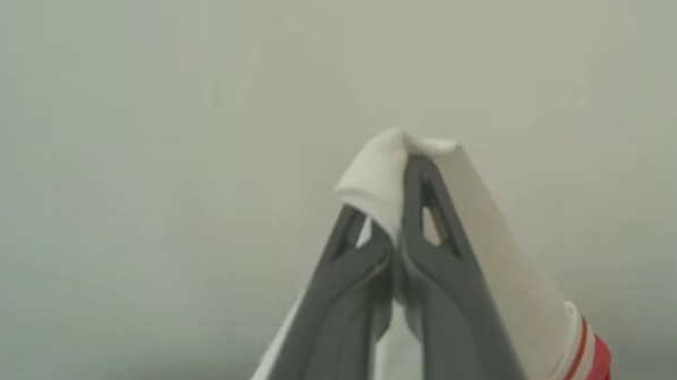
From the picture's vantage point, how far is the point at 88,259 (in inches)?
29.25

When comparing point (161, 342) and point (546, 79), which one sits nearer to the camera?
point (546, 79)

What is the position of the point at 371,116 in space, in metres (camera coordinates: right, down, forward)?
(0.031, -0.068, 0.513)

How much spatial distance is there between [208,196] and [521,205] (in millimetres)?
331

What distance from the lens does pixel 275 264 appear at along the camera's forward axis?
0.64 meters

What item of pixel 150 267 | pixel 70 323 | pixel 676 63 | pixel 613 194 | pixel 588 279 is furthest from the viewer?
pixel 70 323

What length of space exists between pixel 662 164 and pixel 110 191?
0.58m

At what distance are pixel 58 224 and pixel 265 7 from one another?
1.343 feet

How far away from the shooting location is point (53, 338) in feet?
2.78

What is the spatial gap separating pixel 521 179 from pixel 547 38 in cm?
13.1

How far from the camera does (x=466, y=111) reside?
47.8 cm

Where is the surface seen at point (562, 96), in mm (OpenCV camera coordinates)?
(185, -78, 442)

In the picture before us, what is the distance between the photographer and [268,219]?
0.61m

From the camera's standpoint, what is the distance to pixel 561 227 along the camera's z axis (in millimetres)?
499

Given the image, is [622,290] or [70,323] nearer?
[622,290]

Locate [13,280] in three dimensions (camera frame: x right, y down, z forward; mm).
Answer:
(-431, 119, 815)

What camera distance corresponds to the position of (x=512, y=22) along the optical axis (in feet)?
1.41

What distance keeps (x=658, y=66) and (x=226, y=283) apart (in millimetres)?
510

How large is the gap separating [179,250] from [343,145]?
25.9cm

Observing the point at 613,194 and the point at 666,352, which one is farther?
the point at 666,352

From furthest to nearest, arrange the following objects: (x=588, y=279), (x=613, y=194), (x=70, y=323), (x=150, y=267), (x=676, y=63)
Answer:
(x=70, y=323) → (x=150, y=267) → (x=588, y=279) → (x=613, y=194) → (x=676, y=63)

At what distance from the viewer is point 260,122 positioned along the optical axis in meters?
0.56

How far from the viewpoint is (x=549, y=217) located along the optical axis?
0.50 metres
